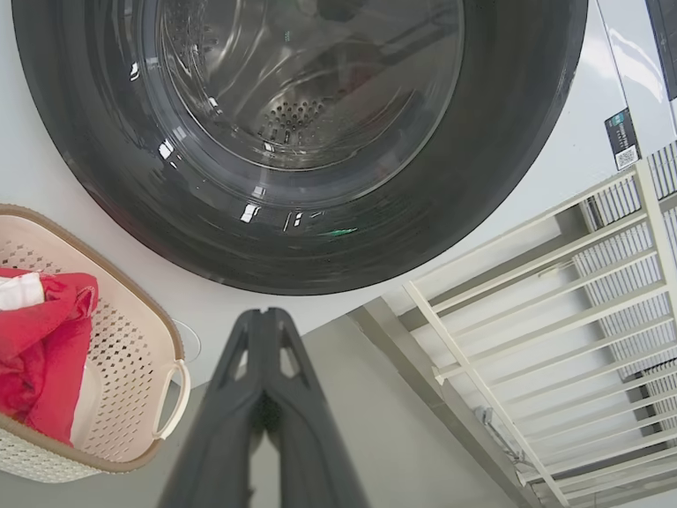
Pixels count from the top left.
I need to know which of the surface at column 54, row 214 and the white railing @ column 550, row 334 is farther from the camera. the white railing @ column 550, row 334
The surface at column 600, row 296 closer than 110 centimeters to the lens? no
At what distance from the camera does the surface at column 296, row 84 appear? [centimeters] around 43.3 centimeters
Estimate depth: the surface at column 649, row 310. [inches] around 68.6 inches
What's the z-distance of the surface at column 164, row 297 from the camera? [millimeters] around 541 millimeters
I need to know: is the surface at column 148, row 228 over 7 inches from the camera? yes
